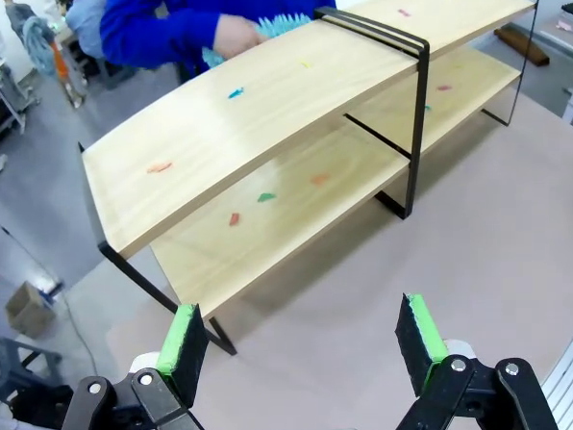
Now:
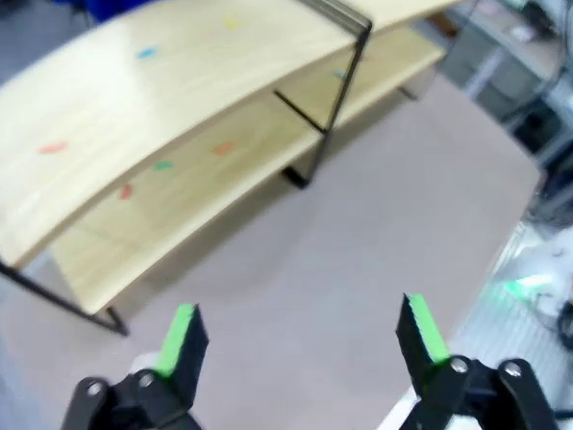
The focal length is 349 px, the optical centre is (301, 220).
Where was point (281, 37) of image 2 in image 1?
[348, 68]
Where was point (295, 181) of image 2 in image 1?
[396, 212]
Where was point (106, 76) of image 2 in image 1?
[203, 114]
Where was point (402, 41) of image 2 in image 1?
[480, 66]
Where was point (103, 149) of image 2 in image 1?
[201, 166]
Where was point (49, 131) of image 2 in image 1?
[157, 156]
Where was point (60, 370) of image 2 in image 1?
hidden
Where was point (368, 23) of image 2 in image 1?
[425, 43]
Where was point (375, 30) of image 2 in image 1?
[434, 50]
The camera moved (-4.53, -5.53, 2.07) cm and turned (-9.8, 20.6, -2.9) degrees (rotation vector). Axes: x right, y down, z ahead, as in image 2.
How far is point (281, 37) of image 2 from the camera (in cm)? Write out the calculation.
Match in image 1: (348, 68)
Lens distortion: too large to triangulate
Depth by eye: about 32.6 cm
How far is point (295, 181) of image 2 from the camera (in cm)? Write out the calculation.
Match in image 1: (396, 212)
Lens distortion: small
With the camera's turn undone = (396, 212) rotated by (9.8, -20.6, 2.9) degrees = (270, 154)
Parallax in y = 154 - 181 = -27 px
Pixels from centre = 154 - 220 = -66 px
Depth = (focal length * move down - pixels from centre * move ahead) / parallax = (349 * (-5.53) - (-66) * 2.07) / (-27) = (-1929.97 - (-136.62)) / (-27) = -1793.35 / (-27) = 66.4 cm
